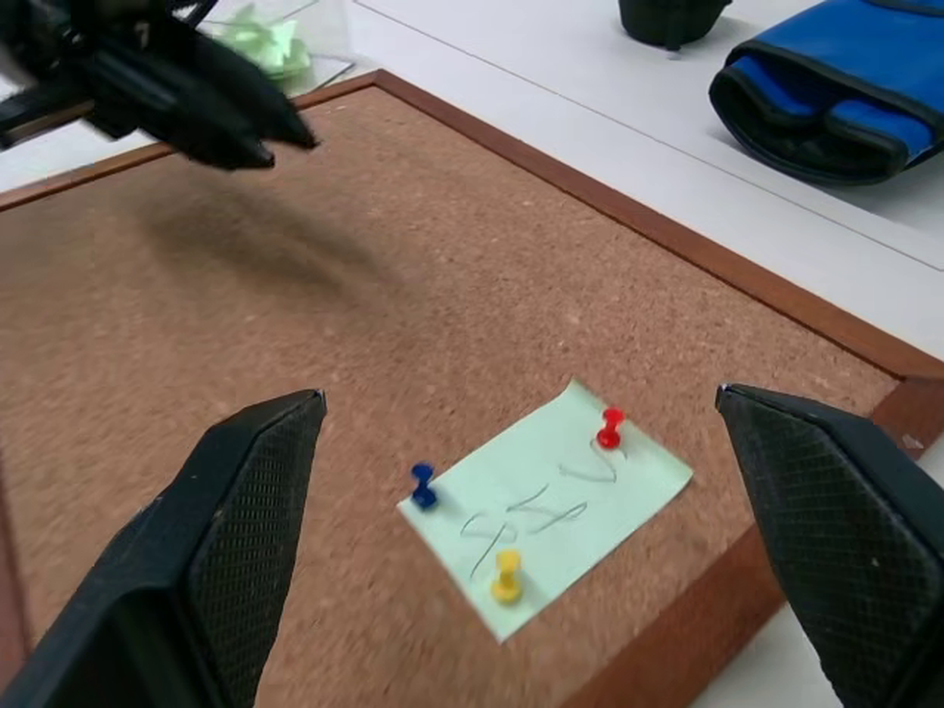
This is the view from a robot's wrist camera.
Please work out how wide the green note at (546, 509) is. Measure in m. 0.050 m.
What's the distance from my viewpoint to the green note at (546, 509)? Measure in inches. 6.7 in.
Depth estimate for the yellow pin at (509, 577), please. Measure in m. 0.150 m.
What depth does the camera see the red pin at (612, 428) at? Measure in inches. 7.0 in.
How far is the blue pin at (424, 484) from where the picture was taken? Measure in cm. 16.7 cm.
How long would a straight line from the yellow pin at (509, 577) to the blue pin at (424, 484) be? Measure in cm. 3.5 cm.
